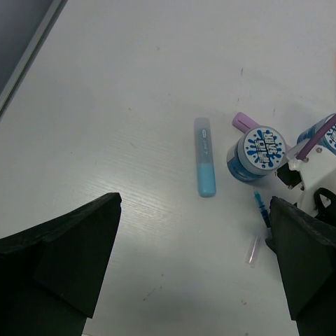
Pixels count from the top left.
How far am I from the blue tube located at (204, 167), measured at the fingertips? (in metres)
0.244 m

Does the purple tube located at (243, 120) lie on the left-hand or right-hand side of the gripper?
Right

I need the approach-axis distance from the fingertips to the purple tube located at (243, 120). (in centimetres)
24.8 cm

